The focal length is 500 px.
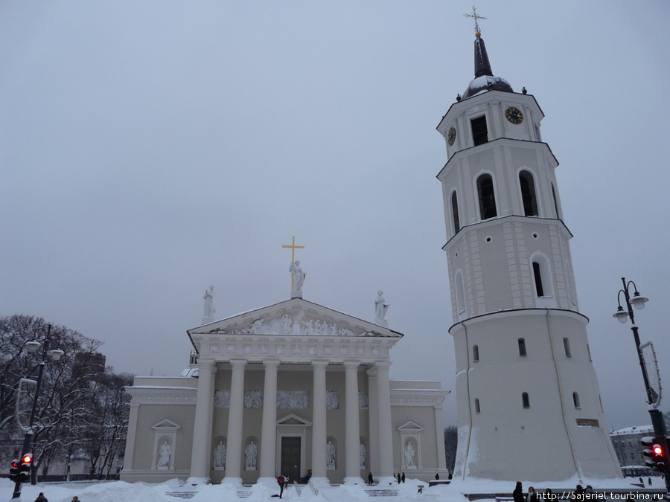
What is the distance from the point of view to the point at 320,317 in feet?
106

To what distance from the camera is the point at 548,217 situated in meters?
29.4

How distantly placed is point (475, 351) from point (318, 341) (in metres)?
9.58

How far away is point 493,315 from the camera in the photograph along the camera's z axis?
89.1 feet

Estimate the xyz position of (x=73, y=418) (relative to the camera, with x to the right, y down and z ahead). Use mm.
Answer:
(-20098, 12865, 38406)

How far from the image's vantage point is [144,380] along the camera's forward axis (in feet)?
115

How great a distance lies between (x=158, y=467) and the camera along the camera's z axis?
32469 millimetres

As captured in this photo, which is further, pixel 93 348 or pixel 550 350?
pixel 93 348

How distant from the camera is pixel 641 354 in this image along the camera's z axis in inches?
546

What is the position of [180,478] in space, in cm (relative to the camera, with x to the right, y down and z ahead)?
(-992, 1463, 3212)

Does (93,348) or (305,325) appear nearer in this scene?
(305,325)

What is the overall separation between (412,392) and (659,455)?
81.7 feet

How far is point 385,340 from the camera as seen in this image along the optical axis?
32031 millimetres

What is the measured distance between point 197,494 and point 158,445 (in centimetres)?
930

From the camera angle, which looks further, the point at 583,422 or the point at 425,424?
the point at 425,424

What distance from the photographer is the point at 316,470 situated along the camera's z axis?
28.9 metres

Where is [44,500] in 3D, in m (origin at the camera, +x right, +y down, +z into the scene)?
(-9.59, 8.25, 16.50)

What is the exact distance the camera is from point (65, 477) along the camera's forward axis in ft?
168

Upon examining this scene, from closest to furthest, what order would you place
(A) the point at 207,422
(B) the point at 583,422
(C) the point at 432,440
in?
(B) the point at 583,422 → (A) the point at 207,422 → (C) the point at 432,440

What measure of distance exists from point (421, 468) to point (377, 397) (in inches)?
244

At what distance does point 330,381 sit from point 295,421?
3525 mm

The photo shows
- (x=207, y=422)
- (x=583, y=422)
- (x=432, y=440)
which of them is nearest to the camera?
(x=583, y=422)

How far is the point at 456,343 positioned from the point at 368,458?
997 centimetres
